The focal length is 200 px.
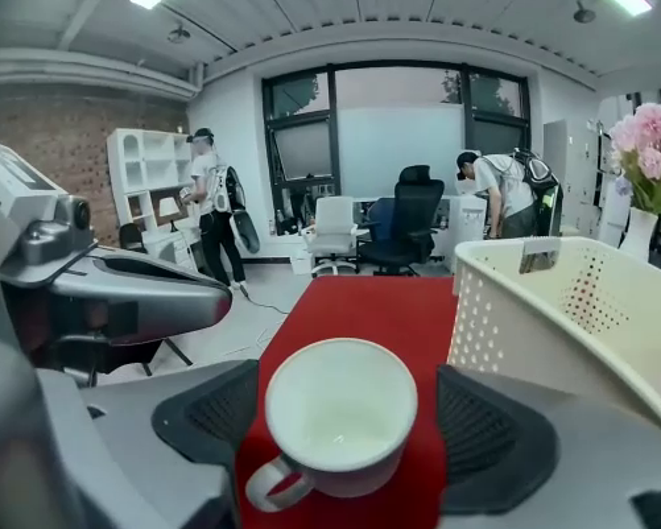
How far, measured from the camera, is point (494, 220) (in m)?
1.09

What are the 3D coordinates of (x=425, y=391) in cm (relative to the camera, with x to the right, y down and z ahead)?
(9.3, 12.7, 16.6)

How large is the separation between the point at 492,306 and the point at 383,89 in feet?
9.66

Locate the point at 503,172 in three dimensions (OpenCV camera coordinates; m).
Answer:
(1.128, -0.622, 0.979)

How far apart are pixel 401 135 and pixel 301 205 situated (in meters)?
1.62

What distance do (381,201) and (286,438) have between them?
233.9 centimetres

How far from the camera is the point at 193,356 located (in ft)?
4.00

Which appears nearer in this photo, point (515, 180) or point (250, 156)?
point (515, 180)

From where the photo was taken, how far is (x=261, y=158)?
2.38m

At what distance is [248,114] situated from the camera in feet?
6.83

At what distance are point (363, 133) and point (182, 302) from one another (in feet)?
9.00

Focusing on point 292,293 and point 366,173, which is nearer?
point 292,293

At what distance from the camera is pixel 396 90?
6.333 feet

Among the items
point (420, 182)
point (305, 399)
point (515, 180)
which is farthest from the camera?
point (420, 182)

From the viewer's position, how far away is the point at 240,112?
6.849ft

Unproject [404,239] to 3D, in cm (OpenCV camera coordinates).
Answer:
(66.9, -23.1, 173.2)

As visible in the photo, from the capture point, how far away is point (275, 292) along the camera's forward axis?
2008 millimetres

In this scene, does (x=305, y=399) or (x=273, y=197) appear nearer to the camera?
(x=305, y=399)

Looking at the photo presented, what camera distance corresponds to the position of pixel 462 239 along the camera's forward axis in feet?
5.90

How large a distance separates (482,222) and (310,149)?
7.361ft

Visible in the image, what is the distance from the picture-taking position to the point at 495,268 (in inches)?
5.61

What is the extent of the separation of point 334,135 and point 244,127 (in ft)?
3.75

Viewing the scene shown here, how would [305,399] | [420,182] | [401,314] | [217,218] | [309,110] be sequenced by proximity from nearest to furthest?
[305,399], [401,314], [420,182], [217,218], [309,110]
